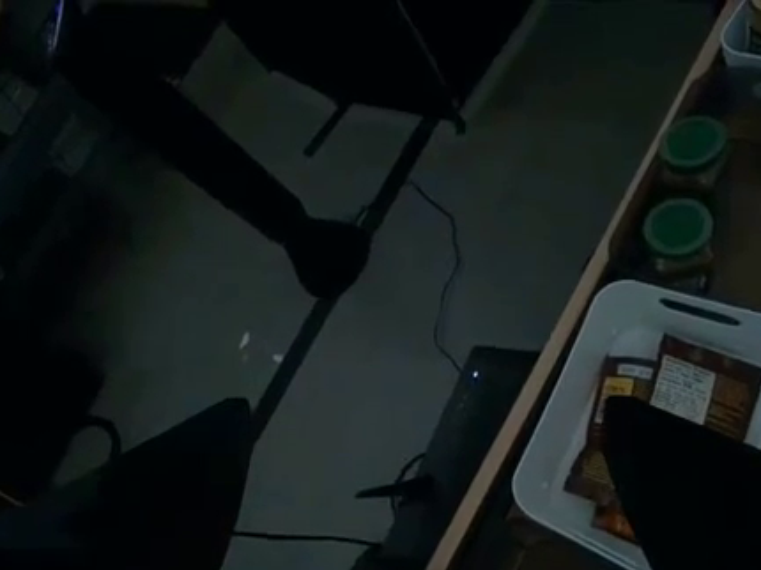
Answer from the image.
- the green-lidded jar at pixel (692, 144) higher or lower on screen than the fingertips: higher
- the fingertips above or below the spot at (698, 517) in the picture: above
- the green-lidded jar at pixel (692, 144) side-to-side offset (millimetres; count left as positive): -218
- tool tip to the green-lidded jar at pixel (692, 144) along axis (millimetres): 348
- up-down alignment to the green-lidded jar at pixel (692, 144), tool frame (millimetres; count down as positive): -37
